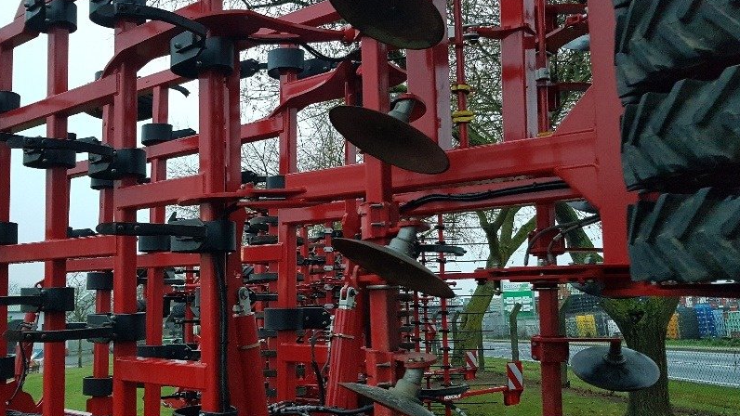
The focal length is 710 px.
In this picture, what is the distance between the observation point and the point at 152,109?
21.3 ft

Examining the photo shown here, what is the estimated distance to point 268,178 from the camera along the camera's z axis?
16.5ft

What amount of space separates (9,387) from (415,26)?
13.0 ft

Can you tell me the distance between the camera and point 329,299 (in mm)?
8276

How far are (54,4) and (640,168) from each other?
3886mm

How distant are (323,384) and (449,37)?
2.25 m

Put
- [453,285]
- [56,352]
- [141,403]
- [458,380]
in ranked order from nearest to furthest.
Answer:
[56,352]
[453,285]
[458,380]
[141,403]

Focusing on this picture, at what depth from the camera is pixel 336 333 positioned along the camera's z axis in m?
4.30

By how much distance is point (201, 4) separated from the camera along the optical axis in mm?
3381

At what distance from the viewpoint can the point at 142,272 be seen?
25.2 feet

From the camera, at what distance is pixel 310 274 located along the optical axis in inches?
372

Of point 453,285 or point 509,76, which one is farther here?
point 453,285

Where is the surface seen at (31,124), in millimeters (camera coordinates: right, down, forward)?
(-2224, -547, 4544)

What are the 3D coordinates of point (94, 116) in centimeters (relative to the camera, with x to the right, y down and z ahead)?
(-258, -86, 652)

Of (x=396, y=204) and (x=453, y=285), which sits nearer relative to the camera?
(x=396, y=204)

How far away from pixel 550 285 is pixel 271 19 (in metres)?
2.03

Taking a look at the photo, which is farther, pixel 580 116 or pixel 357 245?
pixel 580 116

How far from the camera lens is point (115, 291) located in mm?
3662

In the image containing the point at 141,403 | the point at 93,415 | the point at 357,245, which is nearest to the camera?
the point at 357,245

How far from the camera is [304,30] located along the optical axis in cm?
352

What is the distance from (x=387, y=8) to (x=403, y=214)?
188 cm

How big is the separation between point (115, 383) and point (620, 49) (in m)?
2.86

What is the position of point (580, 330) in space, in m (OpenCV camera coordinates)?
(8.02, 4.67, 27.58)
